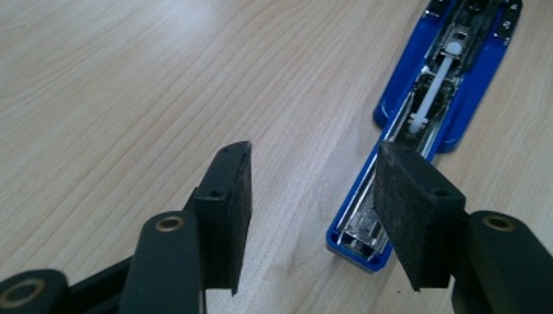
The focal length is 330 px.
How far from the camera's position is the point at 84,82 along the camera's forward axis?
9.04 inches

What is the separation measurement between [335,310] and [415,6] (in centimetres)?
21.3

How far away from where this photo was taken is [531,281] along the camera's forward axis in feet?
0.173

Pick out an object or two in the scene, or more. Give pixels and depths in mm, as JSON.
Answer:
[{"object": "light wooden table", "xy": [111, 58], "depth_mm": 238}]

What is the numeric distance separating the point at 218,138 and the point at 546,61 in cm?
21.3

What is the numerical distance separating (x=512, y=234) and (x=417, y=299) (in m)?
0.103

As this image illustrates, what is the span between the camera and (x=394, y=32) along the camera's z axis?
227 mm

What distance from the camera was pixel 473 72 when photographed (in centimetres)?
19.0

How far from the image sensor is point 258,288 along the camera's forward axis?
6.27 inches

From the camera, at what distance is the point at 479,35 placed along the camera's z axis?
187mm

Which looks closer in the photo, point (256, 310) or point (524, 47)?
point (256, 310)

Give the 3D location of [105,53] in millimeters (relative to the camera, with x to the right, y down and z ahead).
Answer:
(-126, -76, 241)

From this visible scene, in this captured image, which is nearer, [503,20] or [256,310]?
[256,310]

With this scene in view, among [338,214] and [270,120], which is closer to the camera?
[338,214]

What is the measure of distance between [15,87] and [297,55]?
20.1 centimetres

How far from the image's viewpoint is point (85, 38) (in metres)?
0.250

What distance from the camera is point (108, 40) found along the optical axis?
247mm

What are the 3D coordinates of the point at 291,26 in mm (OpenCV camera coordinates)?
(11, -95, 238)
